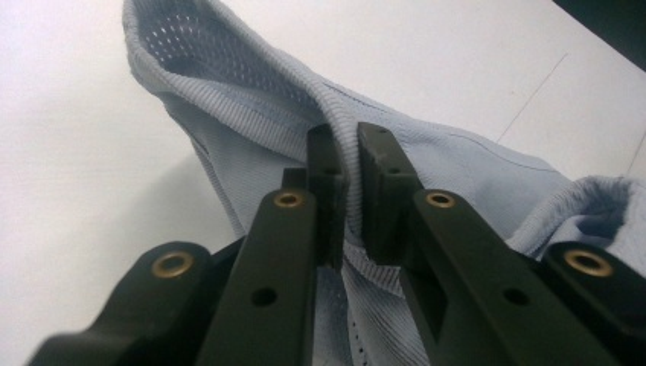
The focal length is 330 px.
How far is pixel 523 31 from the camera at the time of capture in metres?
0.30

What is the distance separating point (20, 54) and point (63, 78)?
0.03 meters

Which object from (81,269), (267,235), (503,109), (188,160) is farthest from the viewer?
(503,109)

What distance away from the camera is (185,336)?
0.05 meters

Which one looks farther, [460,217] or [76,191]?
[76,191]

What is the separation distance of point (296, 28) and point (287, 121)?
14.1 centimetres

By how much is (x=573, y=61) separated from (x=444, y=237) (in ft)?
1.07

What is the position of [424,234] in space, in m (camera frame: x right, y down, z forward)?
(0.022, 0.011, 0.072)

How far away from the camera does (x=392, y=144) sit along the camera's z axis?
100 mm

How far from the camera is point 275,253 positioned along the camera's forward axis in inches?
2.50

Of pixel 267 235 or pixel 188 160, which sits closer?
pixel 267 235

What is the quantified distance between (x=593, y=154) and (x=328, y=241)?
0.881 feet

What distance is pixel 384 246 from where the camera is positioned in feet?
0.29

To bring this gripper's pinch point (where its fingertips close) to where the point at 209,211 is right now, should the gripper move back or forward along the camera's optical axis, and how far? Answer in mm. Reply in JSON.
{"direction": "forward", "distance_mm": 53}

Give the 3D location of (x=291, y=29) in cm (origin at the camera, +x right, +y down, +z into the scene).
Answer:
(-2.2, -10.6, 22.9)

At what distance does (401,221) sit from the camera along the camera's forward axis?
3.44 inches

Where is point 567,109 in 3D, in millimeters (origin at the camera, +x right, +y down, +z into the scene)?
(200, -61, 268)

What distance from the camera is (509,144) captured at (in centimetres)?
23.8

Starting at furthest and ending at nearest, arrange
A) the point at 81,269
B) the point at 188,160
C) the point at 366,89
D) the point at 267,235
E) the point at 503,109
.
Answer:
the point at 503,109 → the point at 366,89 → the point at 188,160 → the point at 81,269 → the point at 267,235

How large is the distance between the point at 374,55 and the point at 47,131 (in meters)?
0.20

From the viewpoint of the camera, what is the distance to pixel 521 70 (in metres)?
0.27

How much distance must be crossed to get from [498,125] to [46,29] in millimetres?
292

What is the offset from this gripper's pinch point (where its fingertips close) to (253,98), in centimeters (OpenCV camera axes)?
(-3.4, -3.7, 0.3)

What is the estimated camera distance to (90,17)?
19.2cm

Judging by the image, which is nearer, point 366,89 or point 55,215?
point 55,215

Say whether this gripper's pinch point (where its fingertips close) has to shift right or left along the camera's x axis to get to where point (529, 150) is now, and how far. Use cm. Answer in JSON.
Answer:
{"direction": "right", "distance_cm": 14.2}

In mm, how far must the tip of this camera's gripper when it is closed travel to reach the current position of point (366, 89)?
134
